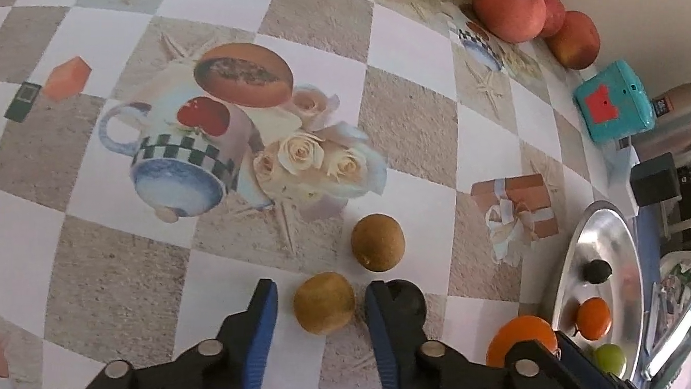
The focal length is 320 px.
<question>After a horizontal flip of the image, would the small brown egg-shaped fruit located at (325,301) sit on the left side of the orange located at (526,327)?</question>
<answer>No</answer>
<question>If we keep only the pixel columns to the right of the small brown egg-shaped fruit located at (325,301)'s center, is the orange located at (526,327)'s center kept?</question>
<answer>Yes</answer>
